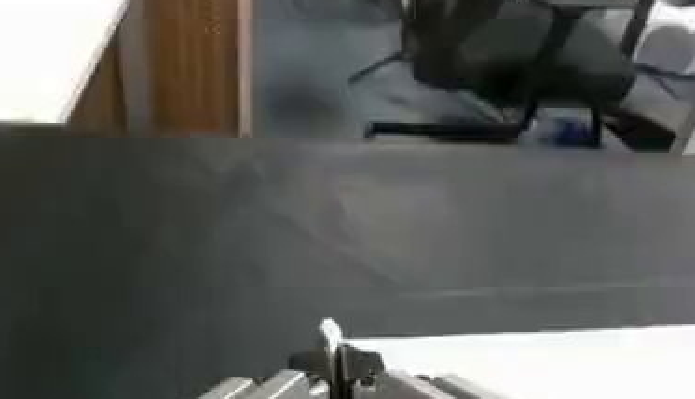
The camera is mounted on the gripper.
Question: Does the camera see pixel (272, 79) at a greater distance than pixel (671, 4)? Write 1 for yes and 0 for no.
Answer: 0

Question: Pixel (95, 2) closer than pixel (161, 224)? Write 1 for yes and 0 for no.
Answer: 0

Question: What's the depth of pixel (287, 304) in this frame? Round it.
Answer: 29 centimeters.

Question: Depth to pixel (524, 127), please. Round it.
Answer: 221 centimeters.

Question: what depth is pixel (325, 146) at
Round it.
Answer: 40 centimeters.

Question: Kindly provide the distance between pixel (287, 304) and pixel (161, 224). Round it.
Answer: 9 centimeters.

